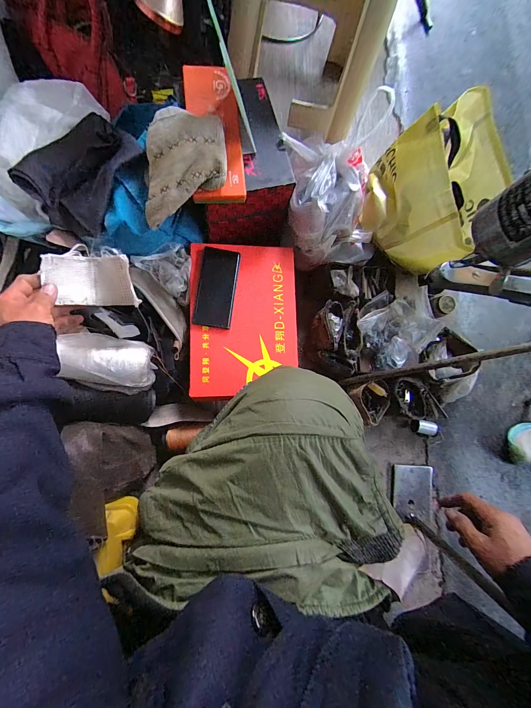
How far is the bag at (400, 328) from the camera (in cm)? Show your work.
Edges: (366, 357), (441, 320)
True size parallel to the image plane: about 19.0 cm
Size in the image = sqrt((441 - 366)^2 + (357 - 320)^2) = 84 px
Focal length: about 290 px
Depth = focal length * true size / size in the image = 290 * 19.0 / 84 = 65.6 cm
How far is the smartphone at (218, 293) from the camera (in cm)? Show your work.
Edges: (222, 249), (210, 328)
True size parallel to the image plane: about 16.2 cm
Size in the image = sqrt((222 - 210)^2 + (328 - 249)^2) = 80 px
Depth = focal length * true size / size in the image = 290 * 16.2 / 80 = 58.7 cm
